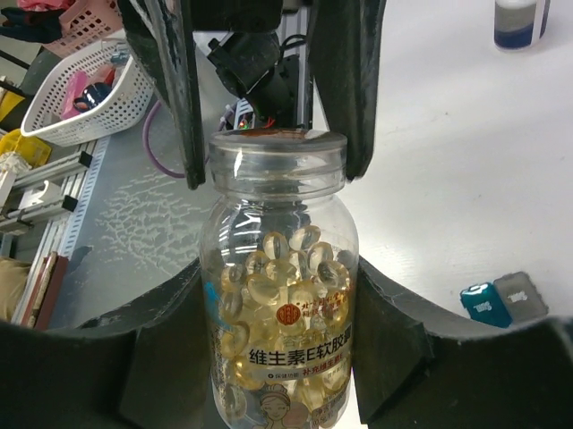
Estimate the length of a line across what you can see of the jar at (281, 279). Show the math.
Physical span: about 4.5 cm
Edge pixels: (202, 279), (355, 279)
Span in the image = 355 - 202 = 153 px
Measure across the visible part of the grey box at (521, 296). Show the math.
Physical span: about 2.7 cm
Edge pixels: (506, 305), (536, 289)
Span in the image = sqrt((536 - 506)^2 + (305 - 289)^2) = 34 px
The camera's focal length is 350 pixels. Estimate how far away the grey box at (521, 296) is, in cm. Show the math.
Depth = focal length * physical span / span in the image = 350 * 2.7 / 34 = 27.8 cm
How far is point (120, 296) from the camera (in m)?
0.536
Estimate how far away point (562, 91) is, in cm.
36.3
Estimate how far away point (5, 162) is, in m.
0.813
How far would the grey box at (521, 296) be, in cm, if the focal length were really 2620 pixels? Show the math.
Depth = focal length * physical span / span in the image = 2620 * 2.7 / 34 = 208.1 cm
